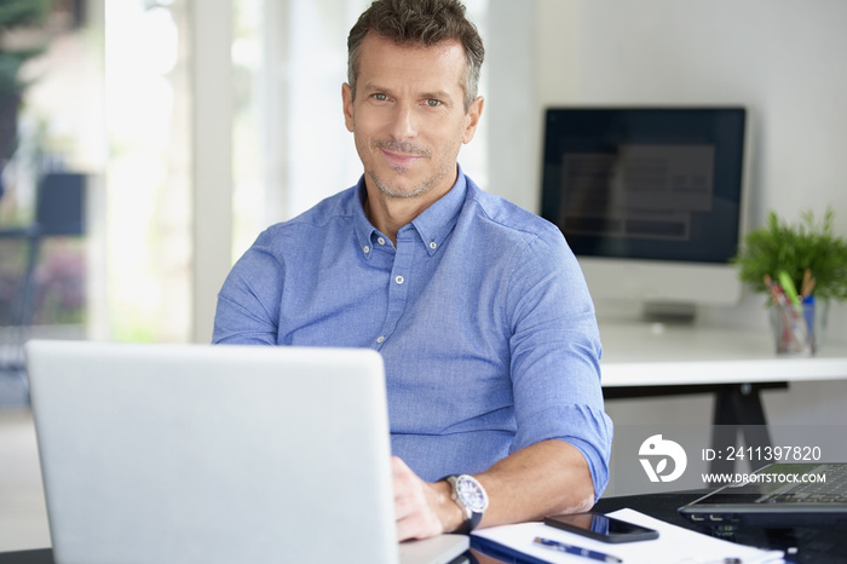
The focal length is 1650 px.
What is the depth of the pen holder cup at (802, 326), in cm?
257.8
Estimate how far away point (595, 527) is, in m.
1.533
